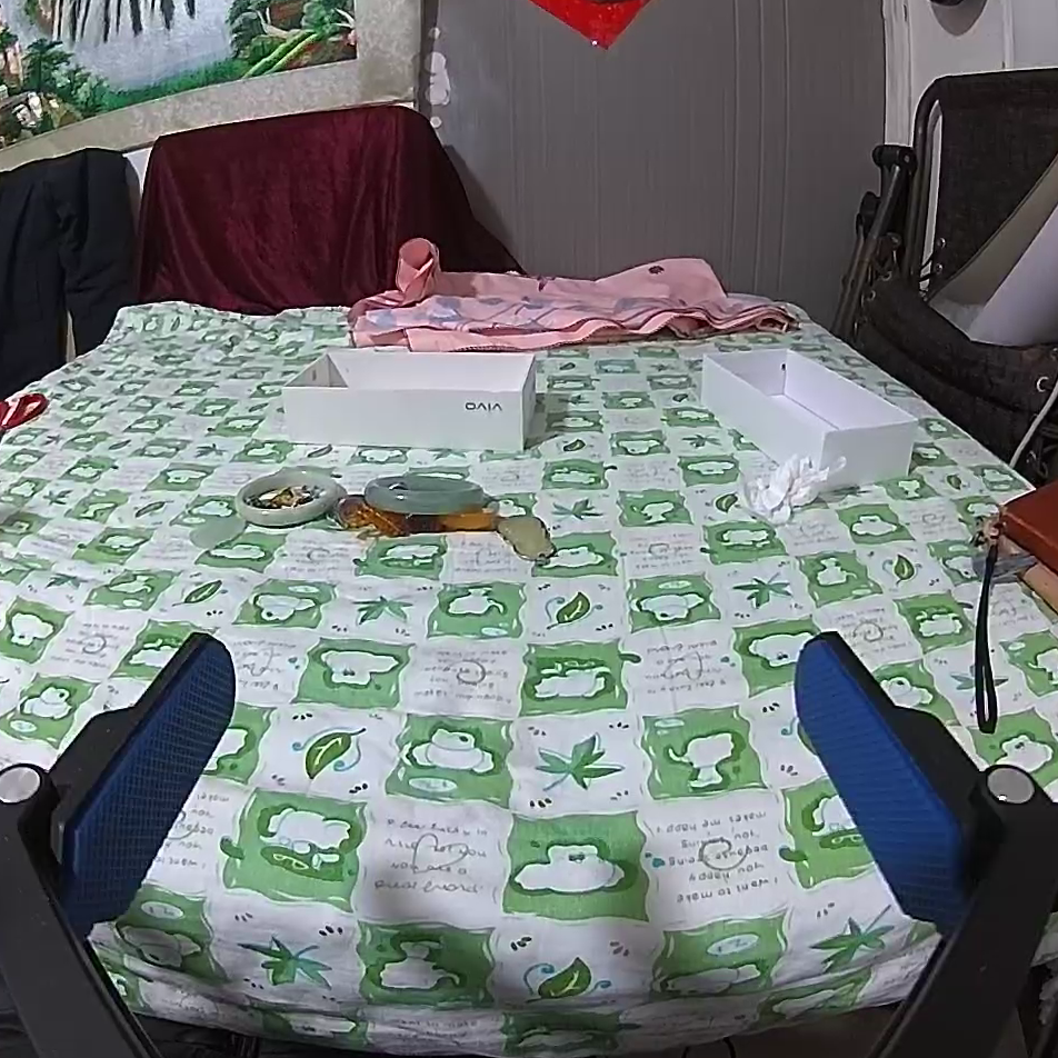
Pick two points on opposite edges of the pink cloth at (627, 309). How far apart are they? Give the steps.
True span ≈ 53.6 cm
Edges: (385, 292), (793, 321)
Apparent span = √((793 − 385)² + (321 − 292)²) = 409 px
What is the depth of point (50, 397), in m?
0.633
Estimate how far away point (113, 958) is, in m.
0.166
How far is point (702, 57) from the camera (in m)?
0.947
